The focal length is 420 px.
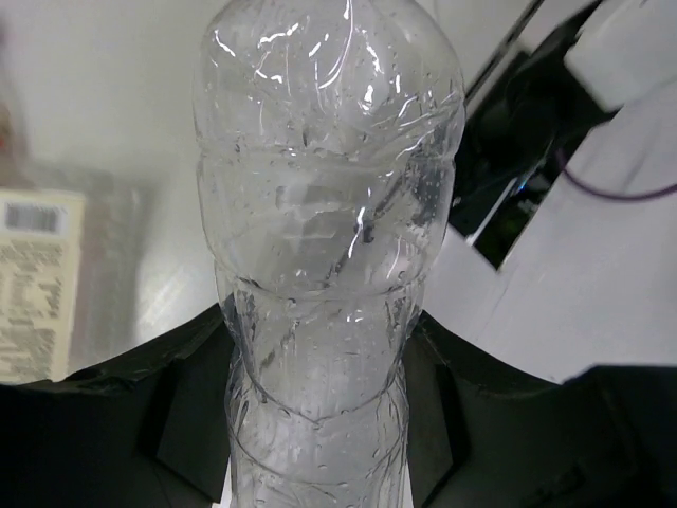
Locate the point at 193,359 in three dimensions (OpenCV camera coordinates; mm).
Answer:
(-32, 22, 91)

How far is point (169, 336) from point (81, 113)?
31.7 centimetres

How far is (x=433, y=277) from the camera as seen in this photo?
400 mm

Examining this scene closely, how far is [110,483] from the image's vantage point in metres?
0.065

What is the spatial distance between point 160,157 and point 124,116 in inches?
1.70

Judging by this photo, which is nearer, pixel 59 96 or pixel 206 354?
pixel 206 354

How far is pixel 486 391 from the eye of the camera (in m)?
0.063

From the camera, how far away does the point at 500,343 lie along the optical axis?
1.372 feet

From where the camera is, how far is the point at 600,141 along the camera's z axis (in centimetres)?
46.6

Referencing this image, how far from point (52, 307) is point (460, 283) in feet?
1.094

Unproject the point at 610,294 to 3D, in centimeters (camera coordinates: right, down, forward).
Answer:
(30.3, 4.1, 45.8)

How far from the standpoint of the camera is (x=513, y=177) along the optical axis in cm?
38.5

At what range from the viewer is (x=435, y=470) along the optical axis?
0.265ft

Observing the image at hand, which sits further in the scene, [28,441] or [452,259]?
[452,259]

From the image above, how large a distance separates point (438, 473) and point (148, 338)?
1.026 ft

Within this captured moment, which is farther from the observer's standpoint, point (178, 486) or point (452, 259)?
point (452, 259)

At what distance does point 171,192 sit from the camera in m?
0.348
